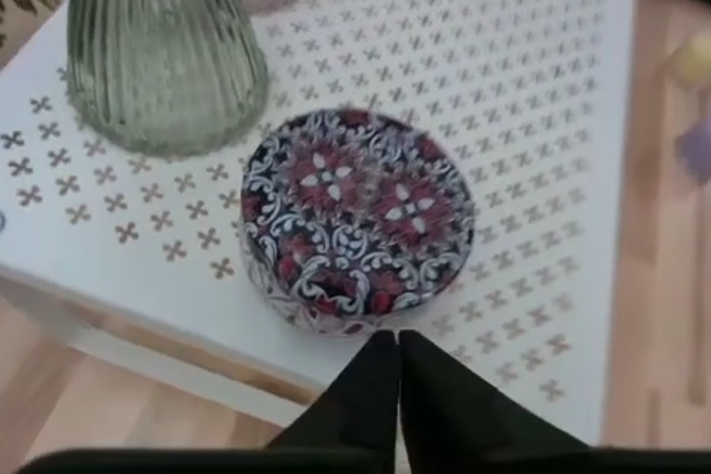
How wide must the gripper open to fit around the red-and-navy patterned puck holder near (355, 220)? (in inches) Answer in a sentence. The red-and-navy patterned puck holder near (355, 220) measures 2.4 inches across.
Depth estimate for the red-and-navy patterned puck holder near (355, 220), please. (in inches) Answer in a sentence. Measured from the camera, the red-and-navy patterned puck holder near (355, 220) is 4.8 inches away.
